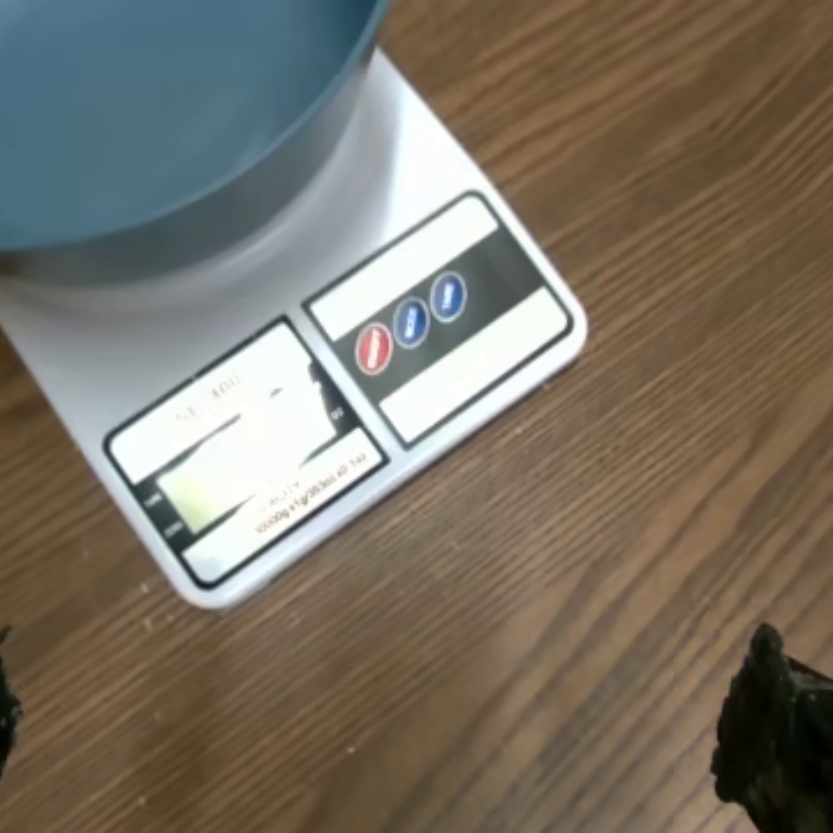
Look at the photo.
1. Tell me whether the white scale located at (267, 380) is left or right of the end effector. Use a full sentence.
From the hand's current position, the white scale located at (267, 380) is to the left.
2. Along the tool's pointing axis, how far past the tip is the white scale located at (267, 380)? (Unit: inches) Use a full sentence.
The forward distance from the fingertips along the gripper's pointing direction to the white scale located at (267, 380) is 5.5 in.
